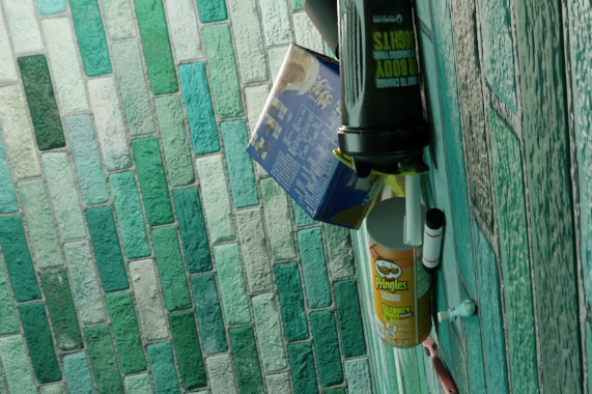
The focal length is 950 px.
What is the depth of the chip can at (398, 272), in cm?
115.3
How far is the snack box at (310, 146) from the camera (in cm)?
113.7
